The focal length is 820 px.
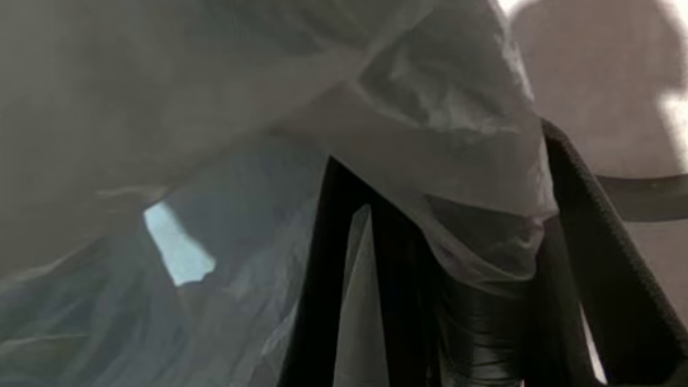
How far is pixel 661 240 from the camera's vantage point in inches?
16.95

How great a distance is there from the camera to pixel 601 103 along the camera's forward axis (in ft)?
1.228

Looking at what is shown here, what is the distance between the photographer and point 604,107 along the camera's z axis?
37.6 centimetres

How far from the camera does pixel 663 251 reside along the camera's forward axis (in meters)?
0.436
